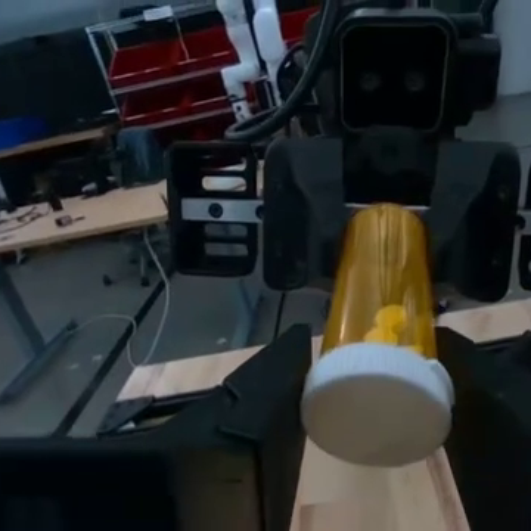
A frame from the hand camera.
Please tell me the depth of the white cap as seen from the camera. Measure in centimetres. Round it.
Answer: Looks like 8 cm.
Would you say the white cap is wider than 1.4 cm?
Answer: Yes
